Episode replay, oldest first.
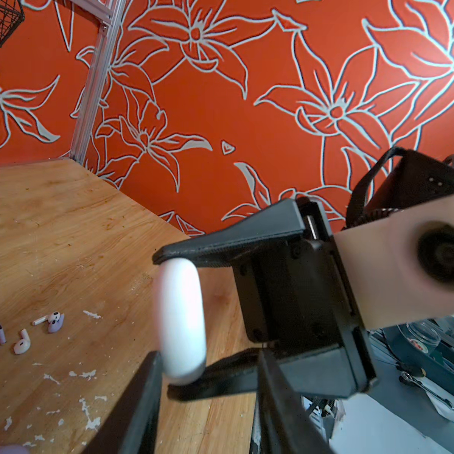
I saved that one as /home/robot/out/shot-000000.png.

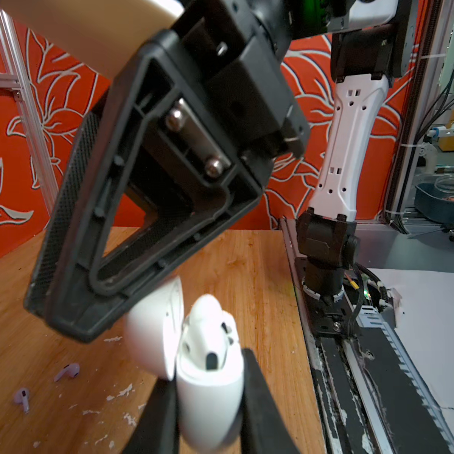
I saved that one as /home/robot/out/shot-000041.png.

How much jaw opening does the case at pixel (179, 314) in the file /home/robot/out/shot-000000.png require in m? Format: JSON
{"result_m": 0.02}

